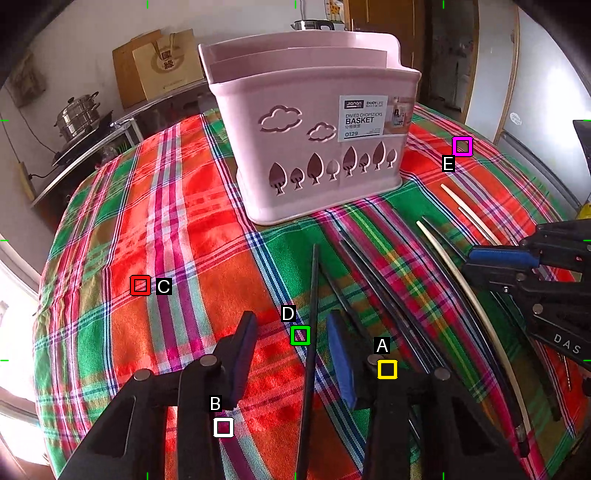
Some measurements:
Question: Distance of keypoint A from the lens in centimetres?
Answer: 7 centimetres

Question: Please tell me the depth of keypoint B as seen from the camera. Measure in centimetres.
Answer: 9 centimetres

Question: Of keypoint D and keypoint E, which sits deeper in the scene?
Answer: keypoint E

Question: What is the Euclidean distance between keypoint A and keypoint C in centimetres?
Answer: 17 centimetres

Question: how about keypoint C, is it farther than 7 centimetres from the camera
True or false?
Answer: true

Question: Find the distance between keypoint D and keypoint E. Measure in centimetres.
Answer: 34 centimetres

